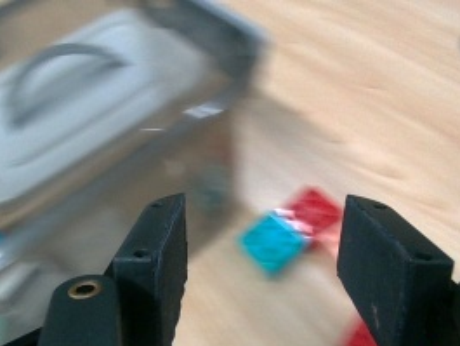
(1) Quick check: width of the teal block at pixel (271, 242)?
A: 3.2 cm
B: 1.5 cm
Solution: A
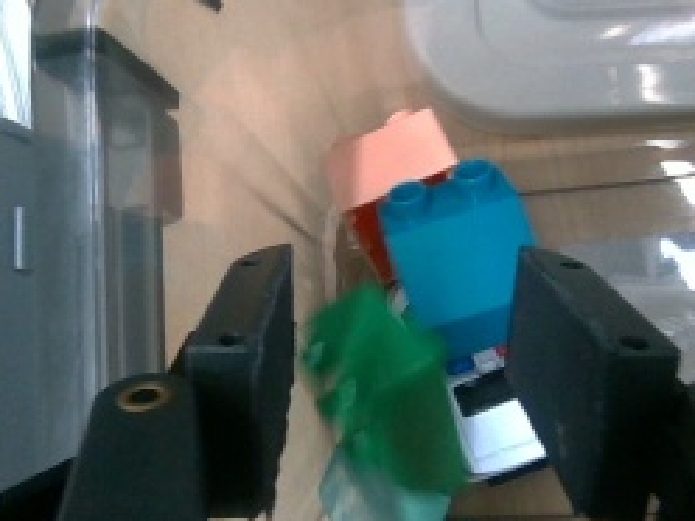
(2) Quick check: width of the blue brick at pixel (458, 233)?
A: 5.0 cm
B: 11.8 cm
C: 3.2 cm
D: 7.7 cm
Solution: C
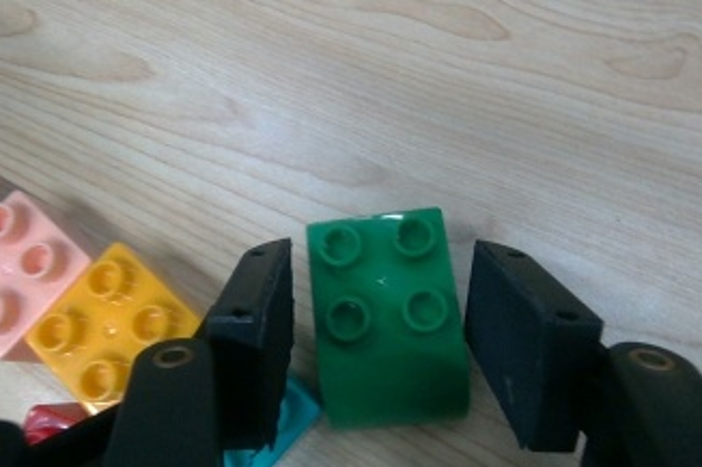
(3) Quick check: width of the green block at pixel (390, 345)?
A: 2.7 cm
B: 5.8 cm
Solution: A
